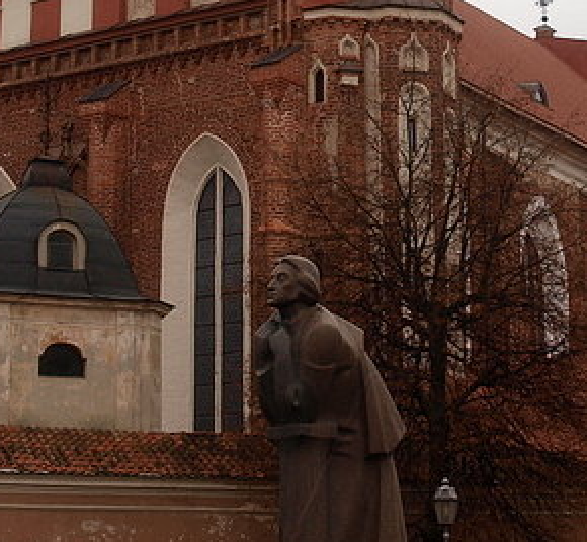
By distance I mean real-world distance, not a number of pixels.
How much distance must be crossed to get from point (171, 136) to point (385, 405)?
20031mm

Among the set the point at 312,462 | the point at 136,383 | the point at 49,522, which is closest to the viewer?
the point at 312,462

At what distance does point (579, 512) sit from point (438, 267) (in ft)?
13.3

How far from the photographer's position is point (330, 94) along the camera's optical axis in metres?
30.5

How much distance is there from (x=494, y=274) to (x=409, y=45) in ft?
14.2

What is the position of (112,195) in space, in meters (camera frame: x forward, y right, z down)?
(32.55, -3.04, -1.28)

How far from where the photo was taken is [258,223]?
3048 centimetres

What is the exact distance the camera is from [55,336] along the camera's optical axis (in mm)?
29621

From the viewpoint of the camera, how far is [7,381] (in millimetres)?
29177

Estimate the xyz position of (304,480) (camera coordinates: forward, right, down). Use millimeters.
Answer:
(12591, 72, 1346)

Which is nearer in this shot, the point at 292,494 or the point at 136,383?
the point at 292,494

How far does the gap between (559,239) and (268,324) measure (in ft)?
73.0

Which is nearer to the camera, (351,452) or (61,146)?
(351,452)

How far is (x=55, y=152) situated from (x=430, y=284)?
8495 mm

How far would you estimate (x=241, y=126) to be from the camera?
31.5m

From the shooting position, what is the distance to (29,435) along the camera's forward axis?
26.2 m

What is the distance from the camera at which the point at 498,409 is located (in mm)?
27136

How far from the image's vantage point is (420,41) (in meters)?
30.8

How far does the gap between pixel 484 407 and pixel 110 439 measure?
17.2ft

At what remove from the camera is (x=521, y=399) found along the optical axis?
27.6 meters

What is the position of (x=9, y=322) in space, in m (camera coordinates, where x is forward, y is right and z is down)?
(29.31, -4.29, 0.77)

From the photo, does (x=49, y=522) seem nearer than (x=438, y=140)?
Yes

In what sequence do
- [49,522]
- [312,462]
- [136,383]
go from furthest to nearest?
[136,383] > [49,522] > [312,462]
